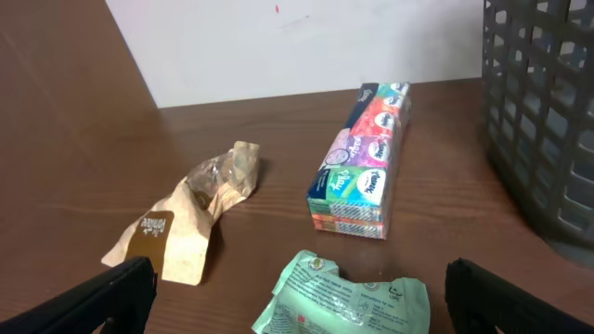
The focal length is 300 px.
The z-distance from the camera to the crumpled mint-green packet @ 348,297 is 196 mm.
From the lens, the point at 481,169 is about 347 mm away.
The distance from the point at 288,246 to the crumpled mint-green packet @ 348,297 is 126 mm.
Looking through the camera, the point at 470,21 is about 505 mm away.
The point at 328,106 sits 563 mm from the camera.
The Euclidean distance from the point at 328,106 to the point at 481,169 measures 292 mm.
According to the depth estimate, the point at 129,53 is 672 mm from the camera.
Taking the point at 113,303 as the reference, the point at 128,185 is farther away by 400 mm.
